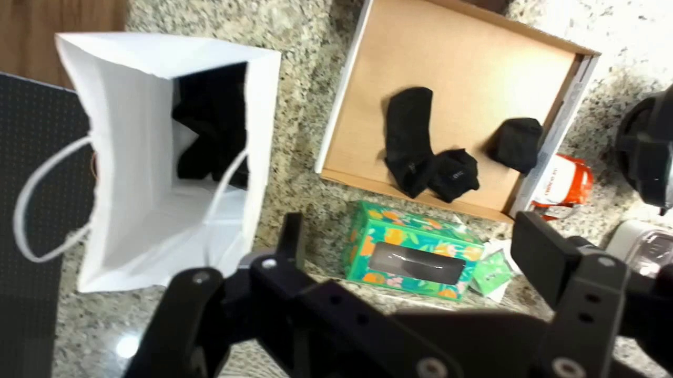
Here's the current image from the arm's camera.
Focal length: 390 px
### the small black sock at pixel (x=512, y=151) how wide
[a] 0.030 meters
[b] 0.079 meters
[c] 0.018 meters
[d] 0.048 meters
b

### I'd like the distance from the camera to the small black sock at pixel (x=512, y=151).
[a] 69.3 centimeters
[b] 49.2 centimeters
a

